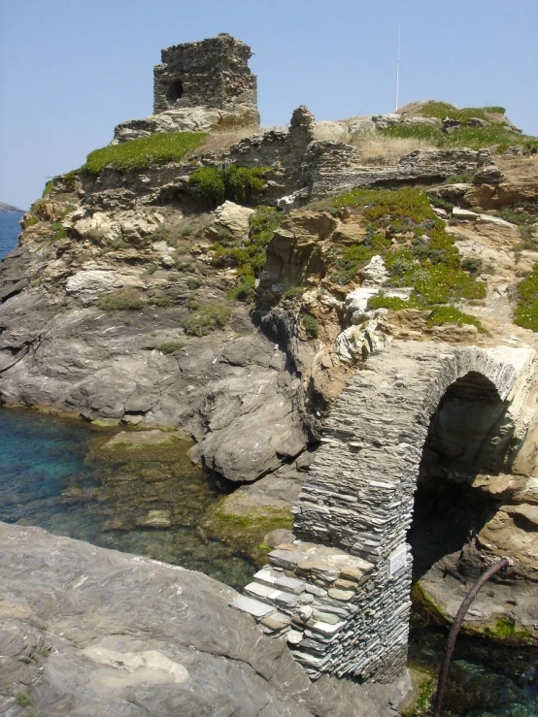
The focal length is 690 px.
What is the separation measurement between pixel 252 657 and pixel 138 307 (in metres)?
22.0

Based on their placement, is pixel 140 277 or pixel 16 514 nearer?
pixel 16 514

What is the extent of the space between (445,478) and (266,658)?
878 cm

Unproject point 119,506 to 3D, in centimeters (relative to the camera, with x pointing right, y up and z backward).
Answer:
(-404, -403, -1861)

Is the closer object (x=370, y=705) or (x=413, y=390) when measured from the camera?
(x=370, y=705)

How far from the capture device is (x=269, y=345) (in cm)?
2547

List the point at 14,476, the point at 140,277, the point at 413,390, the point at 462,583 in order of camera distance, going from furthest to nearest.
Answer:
the point at 140,277
the point at 14,476
the point at 462,583
the point at 413,390

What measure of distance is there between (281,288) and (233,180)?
8189mm

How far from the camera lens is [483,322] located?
17.2 meters

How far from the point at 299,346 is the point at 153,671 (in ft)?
52.3

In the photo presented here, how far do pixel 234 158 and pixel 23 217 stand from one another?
47.0 feet

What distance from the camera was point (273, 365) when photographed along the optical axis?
24.1 meters

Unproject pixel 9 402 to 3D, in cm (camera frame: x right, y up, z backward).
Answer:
(-1047, -176, -2769)

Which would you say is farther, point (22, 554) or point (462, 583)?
point (462, 583)

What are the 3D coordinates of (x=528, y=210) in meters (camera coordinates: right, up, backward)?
(8.58, 4.90, -22.67)

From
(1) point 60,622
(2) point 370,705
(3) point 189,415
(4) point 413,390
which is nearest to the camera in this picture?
(1) point 60,622

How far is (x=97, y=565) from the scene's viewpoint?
338 inches

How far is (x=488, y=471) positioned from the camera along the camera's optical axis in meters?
15.8

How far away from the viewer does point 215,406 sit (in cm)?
2323

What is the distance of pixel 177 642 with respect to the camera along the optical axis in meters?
7.98

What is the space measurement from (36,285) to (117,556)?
25897 mm

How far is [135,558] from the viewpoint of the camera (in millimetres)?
9258

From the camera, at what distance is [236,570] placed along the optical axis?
15.5 metres
